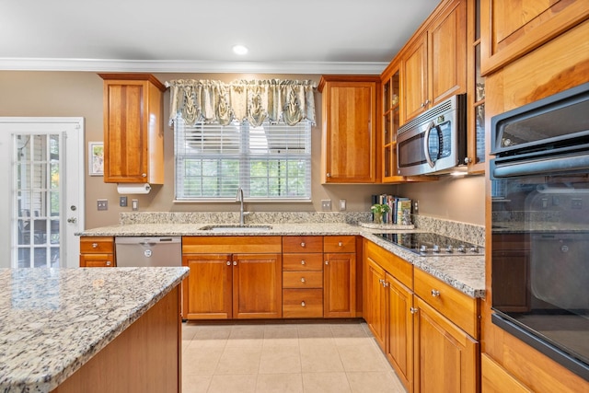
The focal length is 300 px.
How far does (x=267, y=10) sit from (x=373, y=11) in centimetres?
84

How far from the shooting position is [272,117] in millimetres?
3211

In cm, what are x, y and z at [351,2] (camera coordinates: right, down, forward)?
(43, -147, 228)

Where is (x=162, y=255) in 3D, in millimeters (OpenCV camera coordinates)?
(-1169, 521, 2664)

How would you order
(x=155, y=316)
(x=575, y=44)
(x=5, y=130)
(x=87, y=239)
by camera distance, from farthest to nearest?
(x=5, y=130)
(x=87, y=239)
(x=155, y=316)
(x=575, y=44)

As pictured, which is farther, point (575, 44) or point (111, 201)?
point (111, 201)

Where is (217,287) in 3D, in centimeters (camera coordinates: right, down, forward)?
(-69, 82, 269)

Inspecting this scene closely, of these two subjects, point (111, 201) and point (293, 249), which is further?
point (111, 201)

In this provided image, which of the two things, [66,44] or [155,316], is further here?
[66,44]

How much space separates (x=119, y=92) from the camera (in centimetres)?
292

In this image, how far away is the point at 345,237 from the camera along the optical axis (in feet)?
8.92

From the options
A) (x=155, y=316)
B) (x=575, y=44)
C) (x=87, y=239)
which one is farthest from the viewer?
(x=87, y=239)

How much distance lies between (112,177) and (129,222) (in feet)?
1.83

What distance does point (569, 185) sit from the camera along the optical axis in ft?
2.43

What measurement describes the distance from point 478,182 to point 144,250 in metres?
2.70

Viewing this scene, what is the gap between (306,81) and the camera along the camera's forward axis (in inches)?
126

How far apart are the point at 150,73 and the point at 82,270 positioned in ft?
8.67

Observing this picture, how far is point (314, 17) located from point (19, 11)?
92.0 inches

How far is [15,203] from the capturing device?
3146 mm

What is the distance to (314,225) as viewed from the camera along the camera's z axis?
3180 mm

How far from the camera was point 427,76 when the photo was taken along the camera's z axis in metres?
2.03

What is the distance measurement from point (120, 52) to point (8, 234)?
2213 mm

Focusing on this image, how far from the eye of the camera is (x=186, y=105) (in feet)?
10.4
